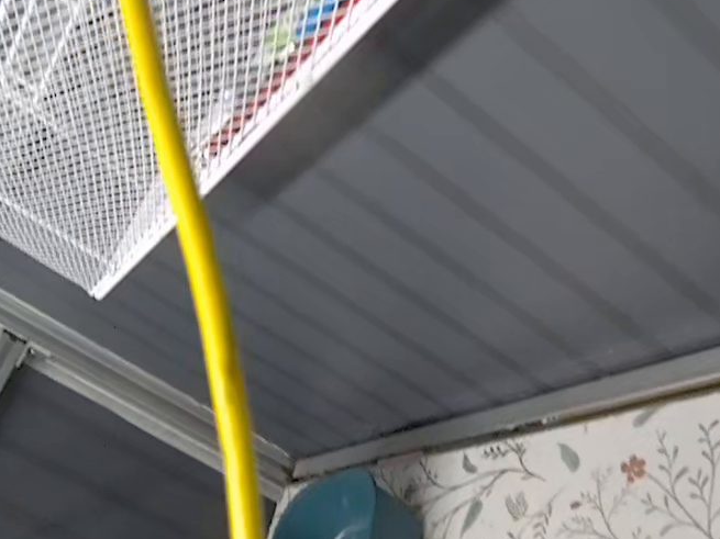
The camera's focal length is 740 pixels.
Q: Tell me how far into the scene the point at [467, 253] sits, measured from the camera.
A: Close to 53.5cm.
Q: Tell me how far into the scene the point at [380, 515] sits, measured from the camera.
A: Close to 61.6cm.
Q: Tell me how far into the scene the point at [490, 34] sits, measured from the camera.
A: Close to 38.7cm.
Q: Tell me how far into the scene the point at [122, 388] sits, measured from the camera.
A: Close to 86.6cm.
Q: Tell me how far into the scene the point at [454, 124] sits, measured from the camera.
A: Close to 44.2cm.
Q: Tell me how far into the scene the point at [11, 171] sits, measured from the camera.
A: Close to 35.7cm.
